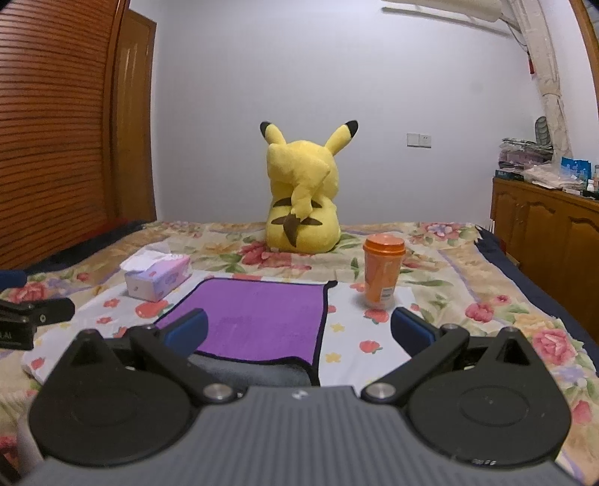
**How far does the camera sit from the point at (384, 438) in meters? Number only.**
0.04

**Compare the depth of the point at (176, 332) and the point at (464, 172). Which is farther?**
point at (464, 172)

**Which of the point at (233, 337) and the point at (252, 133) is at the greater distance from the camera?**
point at (252, 133)

